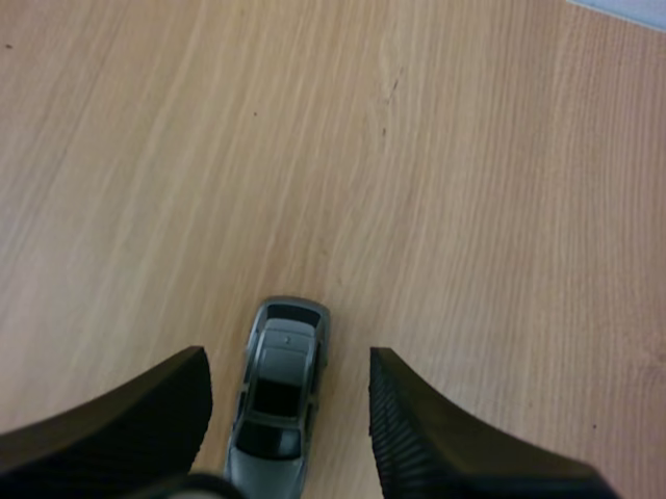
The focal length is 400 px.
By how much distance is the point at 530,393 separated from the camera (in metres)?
0.16

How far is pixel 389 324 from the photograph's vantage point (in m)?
0.15

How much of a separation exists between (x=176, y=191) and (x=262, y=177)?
0.03 meters

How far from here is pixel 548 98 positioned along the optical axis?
0.18 metres

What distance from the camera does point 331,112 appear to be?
16.6cm

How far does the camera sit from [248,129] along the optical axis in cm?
15.9

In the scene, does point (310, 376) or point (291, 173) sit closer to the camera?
point (310, 376)

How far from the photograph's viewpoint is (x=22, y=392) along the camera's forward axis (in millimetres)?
132

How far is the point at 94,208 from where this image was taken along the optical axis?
146mm

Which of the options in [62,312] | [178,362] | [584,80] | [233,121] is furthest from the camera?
[584,80]

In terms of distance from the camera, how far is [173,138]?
0.507 feet

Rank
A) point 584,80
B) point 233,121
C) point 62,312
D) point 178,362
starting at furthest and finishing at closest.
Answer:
1. point 584,80
2. point 233,121
3. point 62,312
4. point 178,362

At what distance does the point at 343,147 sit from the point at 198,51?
0.07 meters

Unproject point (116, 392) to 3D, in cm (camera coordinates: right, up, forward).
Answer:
(-5.0, -3.1, 9.0)

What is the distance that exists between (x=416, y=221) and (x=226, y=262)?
76mm

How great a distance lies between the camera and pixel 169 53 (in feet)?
0.53

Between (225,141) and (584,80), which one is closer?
(225,141)

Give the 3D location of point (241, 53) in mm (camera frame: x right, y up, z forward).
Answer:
(-39, 83, 165)

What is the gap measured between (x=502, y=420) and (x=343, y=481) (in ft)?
0.21

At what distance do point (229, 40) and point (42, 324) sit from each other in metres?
0.13

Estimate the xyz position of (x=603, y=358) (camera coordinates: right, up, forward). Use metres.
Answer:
(0.110, -0.043, 0.164)

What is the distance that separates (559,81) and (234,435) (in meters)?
0.20
